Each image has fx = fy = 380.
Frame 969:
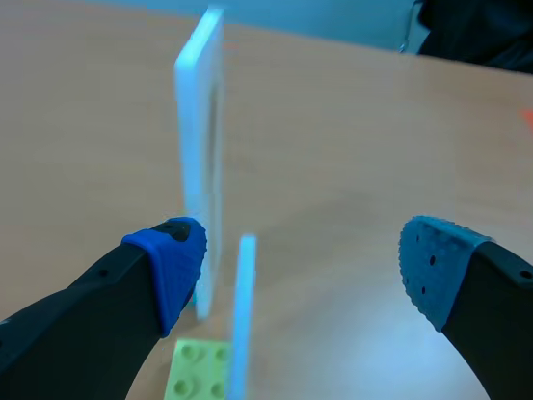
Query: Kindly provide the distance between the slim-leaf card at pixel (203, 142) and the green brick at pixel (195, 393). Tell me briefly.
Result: Best guess: 11cm.
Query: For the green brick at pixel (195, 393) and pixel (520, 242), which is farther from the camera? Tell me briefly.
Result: Pixel (520, 242) is more distant.
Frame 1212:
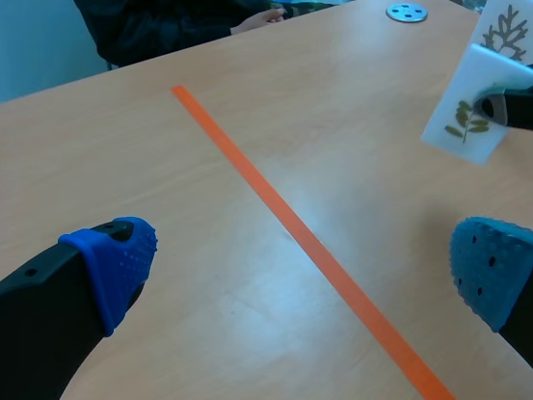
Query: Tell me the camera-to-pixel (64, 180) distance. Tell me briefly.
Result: Roughly 43cm.
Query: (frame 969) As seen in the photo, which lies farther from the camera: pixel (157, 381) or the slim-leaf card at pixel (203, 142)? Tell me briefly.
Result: Pixel (157, 381), it's more distant.
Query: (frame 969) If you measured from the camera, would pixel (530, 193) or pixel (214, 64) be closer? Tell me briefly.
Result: Looks like pixel (214, 64).
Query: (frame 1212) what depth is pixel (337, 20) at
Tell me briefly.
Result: I'd say 65cm.
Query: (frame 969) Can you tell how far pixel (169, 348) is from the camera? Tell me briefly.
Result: Around 19cm.
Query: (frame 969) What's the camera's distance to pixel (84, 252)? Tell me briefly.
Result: Somewhere near 23cm.
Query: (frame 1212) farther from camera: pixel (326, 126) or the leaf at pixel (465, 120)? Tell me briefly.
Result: Pixel (326, 126) is farther.
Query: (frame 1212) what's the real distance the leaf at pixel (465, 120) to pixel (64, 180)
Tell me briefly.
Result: I get 41cm.
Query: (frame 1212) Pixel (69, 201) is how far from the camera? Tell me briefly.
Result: Looks like 41cm.
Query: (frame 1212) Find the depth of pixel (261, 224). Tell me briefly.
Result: The depth is 39cm.
